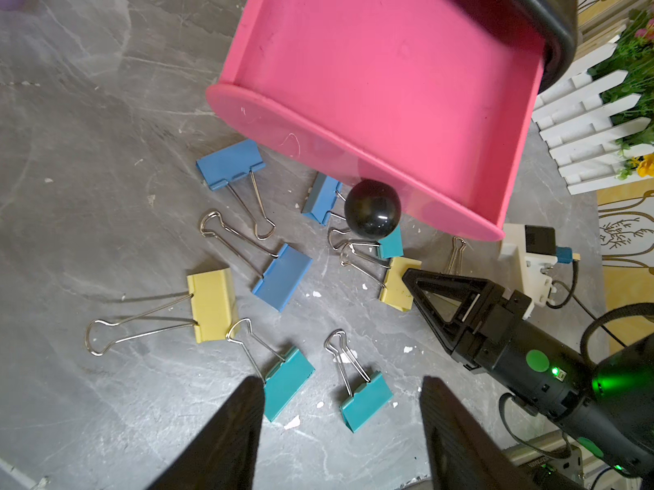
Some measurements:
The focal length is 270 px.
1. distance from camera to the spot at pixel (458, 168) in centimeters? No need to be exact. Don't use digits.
eighteen centimetres
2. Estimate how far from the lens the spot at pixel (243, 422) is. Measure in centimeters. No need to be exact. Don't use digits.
eight centimetres
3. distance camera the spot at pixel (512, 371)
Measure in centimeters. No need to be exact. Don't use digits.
twenty-one centimetres
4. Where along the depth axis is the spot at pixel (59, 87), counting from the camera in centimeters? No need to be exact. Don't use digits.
twenty centimetres
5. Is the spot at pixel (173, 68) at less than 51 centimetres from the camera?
yep
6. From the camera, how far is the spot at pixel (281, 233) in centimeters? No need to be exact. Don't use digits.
twenty-six centimetres
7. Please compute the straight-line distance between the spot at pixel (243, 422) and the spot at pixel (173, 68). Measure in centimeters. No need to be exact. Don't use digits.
twenty-six centimetres
